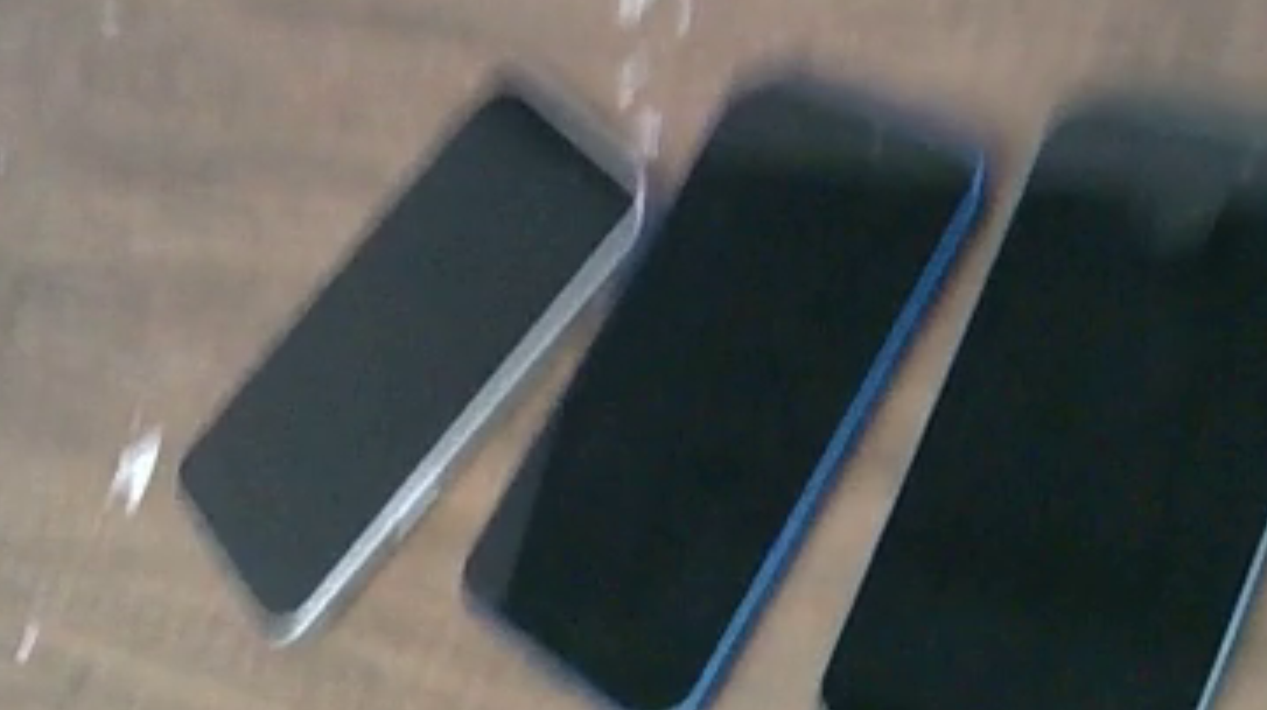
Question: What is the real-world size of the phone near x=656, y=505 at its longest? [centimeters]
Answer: 14.6

